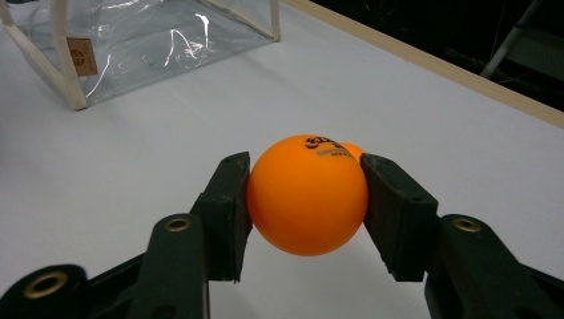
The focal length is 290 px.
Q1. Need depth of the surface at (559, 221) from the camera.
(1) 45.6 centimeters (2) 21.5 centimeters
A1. 2

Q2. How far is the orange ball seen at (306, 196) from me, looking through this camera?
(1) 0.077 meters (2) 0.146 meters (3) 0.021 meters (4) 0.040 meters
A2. 1

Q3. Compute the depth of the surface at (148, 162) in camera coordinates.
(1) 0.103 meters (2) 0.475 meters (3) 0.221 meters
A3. 3

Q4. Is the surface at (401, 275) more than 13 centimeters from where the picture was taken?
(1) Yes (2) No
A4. 2

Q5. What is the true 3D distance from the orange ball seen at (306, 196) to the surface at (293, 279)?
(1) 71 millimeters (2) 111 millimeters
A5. 2

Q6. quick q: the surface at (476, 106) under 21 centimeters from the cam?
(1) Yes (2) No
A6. 2

